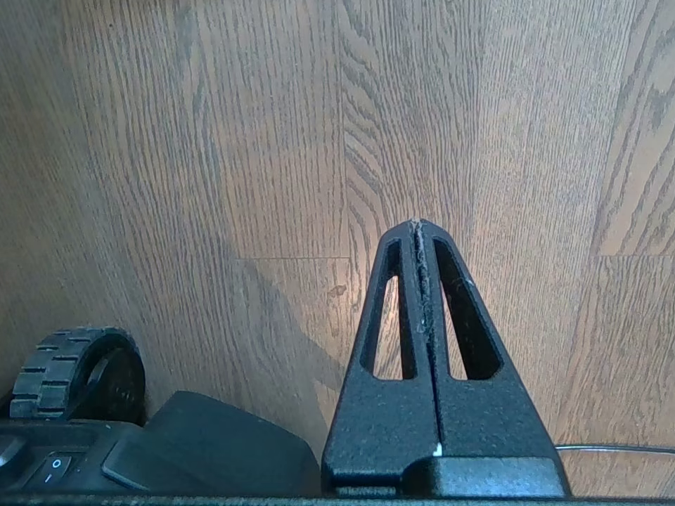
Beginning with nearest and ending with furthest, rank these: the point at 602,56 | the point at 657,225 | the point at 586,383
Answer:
the point at 602,56
the point at 657,225
the point at 586,383

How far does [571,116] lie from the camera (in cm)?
38.9

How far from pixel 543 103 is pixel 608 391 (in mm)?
342

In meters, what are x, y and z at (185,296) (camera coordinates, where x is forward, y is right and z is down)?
(0.516, -0.167, 0.048)

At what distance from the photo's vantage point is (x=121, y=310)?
1.753 ft

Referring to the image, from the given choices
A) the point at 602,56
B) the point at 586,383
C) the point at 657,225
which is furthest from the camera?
the point at 586,383

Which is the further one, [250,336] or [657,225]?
[250,336]

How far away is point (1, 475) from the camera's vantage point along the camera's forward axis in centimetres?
33.7

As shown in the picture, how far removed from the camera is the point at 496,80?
38.6 centimetres

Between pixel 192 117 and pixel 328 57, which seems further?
pixel 192 117

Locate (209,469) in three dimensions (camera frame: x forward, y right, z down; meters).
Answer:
(0.382, -0.105, 0.179)

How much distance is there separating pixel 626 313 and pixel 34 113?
0.625 m

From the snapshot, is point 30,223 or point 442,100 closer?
point 442,100

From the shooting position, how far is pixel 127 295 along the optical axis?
0.525 meters

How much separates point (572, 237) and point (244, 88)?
346 millimetres

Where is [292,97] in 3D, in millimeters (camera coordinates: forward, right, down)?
(416, -40, -141)

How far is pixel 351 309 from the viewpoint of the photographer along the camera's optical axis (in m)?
0.497

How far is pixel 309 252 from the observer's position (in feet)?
1.561

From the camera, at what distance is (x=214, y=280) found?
50.4 cm

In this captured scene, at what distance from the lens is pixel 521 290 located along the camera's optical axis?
0.461 metres

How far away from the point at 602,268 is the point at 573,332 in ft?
0.258

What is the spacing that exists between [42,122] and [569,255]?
530mm

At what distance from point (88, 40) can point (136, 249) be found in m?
0.201
